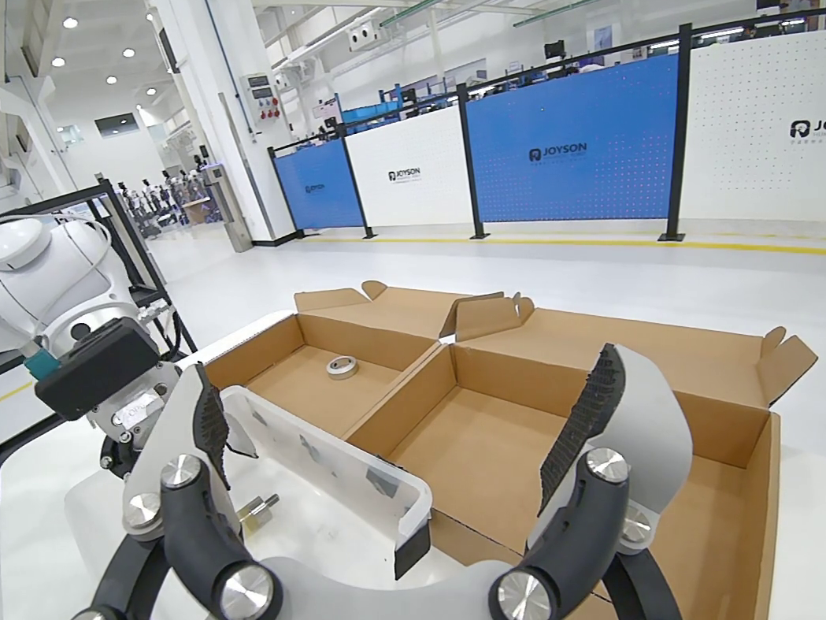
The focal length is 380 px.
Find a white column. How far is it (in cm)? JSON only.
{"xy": [211, 86], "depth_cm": 356.0}
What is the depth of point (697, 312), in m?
1.681
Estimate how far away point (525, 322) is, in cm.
55.0
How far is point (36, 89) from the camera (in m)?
3.991
